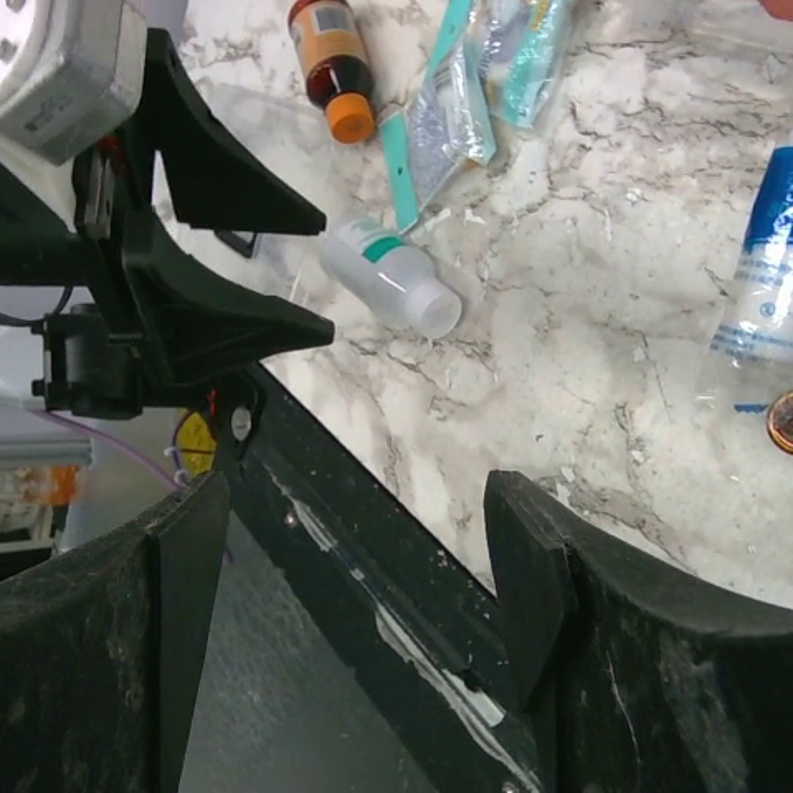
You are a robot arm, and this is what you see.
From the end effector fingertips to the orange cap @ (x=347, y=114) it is 32 cm.
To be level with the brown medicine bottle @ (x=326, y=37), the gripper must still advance 36 cm.
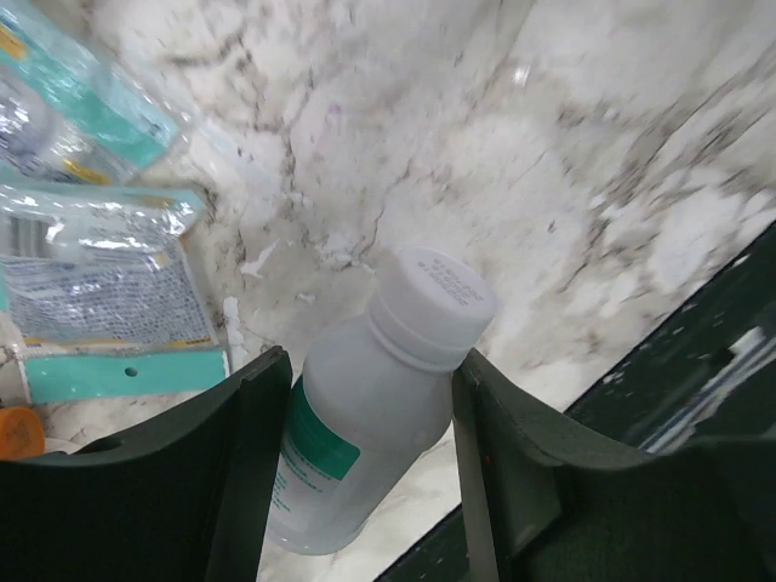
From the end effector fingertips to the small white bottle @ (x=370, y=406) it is 3 cm.
